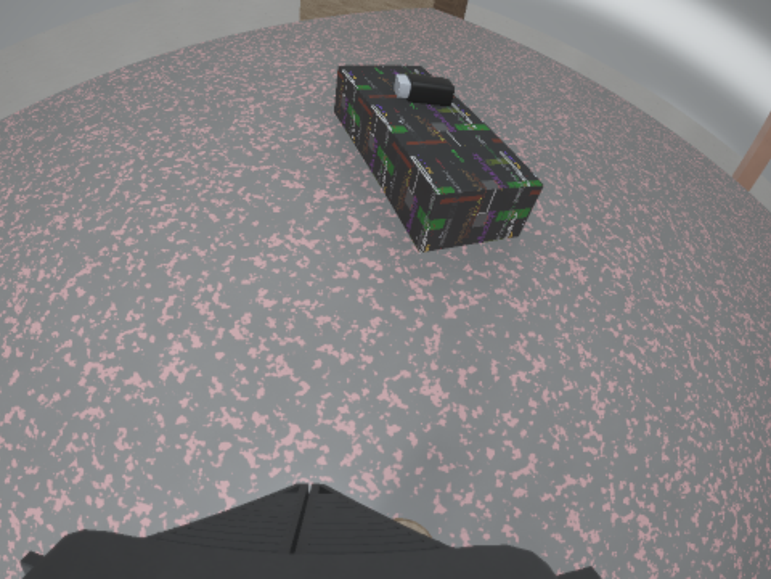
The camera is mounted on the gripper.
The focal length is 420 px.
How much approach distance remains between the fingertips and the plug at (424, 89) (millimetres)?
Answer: 197 mm
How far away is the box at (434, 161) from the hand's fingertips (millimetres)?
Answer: 220 mm
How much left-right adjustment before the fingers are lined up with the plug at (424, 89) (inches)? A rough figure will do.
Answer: right: 3 in
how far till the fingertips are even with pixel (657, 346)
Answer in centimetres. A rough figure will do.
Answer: 13 cm
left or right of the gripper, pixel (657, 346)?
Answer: right
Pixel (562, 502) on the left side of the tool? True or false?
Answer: false
